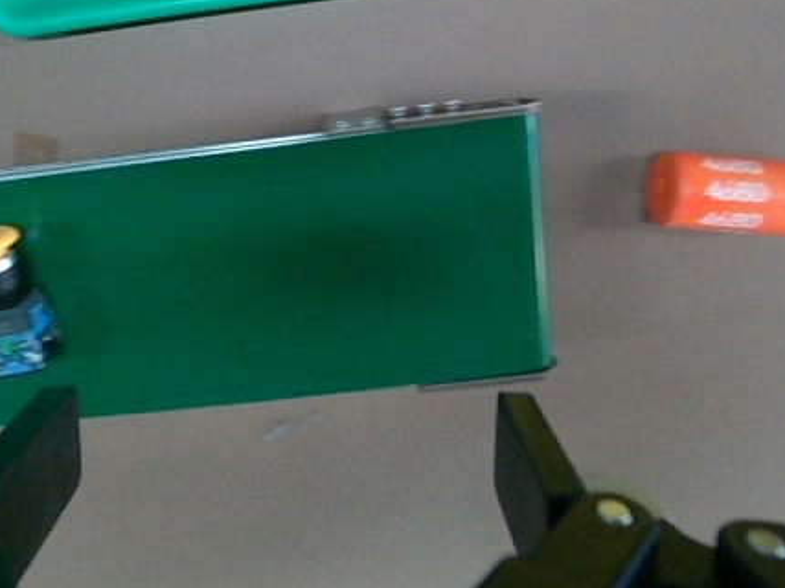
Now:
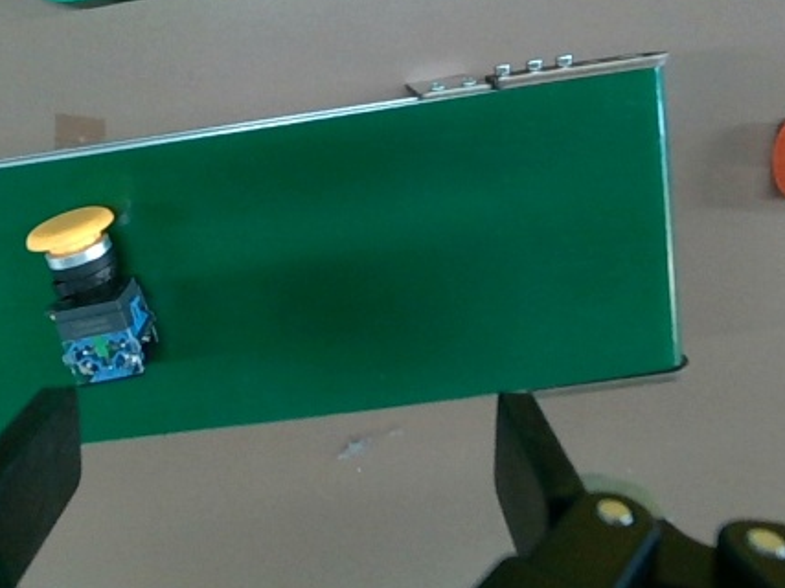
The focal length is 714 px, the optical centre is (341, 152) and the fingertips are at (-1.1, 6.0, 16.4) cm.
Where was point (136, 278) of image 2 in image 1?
[40, 287]
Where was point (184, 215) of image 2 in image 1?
[87, 234]
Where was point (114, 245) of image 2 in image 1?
[21, 259]
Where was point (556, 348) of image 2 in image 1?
[435, 350]
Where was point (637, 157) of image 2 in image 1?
[511, 189]
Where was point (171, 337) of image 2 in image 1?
[72, 337]
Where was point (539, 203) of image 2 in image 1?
[425, 226]
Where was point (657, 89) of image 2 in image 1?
[528, 132]
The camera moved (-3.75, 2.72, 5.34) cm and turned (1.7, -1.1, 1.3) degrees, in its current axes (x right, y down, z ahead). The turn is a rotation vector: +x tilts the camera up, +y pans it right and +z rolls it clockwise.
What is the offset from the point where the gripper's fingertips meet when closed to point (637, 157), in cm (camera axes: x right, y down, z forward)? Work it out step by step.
Same point in image 1: (511, 189)
Lens distortion: small
Corrected for the turn = (511, 189) rotated by (-1.7, 1.1, -1.3) degrees = (527, 206)
Disparity in x = 527 − 637 = -110 px
Pixels from centre = 527 − 341 = 186 px
Depth = (focal length × move right − pixels from centre × move ahead) / disparity = (714 × (-3.75) − 186 × 5.34) / (-110) = (-2677.5 − 993.24) / (-110) = -3670.74 / (-110) = 33.4 cm
Right of the camera = (x − centre x) × depth / focal length = (637 − 341) × 33.4 / 714 = 13.8 cm
Down from the camera = (y − centre y) × depth / focal length = (157 − 152) × 33.4 / 714 = 0.2 cm
Offset = (right, down, depth) − fingertips = (13.8, 0.2, 33.4) − (-1.1, 6.0, 16.4) = (14.9, -5.8, 17.0) cm
If I closed now, would that point be between the fingertips? no
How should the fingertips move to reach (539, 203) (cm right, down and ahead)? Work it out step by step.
Same point in image 1: (425, 226)
Lens distortion: small
Corrected for the turn = (425, 226) rotated by (-1.7, 1.1, -1.3) degrees = (441, 246)
Disparity in x = 441 − 539 = -98 px
Pixels from centre = 441 − 341 = 100 px
Depth = (focal length × move right − pixels from centre × move ahead) / disparity = (714 × (-3.75) − 100 × 5.34) / (-98) = (-2677.5 − 534) / (-98) = -3211.5 / (-98) = 32.8 cm
Right of the camera = (x − centre x) × depth / focal length = (539 − 341) × 32.8 / 714 = 9.1 cm
Down from the camera = (y − centre y) × depth / focal length = (203 − 152) × 32.8 / 714 = 2.3 cm
Offset = (right, down, depth) − fingertips = (9.1, 2.3, 32.8) − (-1.1, 6.0, 16.4) = (10.2, -3.7, 16.4) cm
If I closed now, would that point be between the fingertips? no
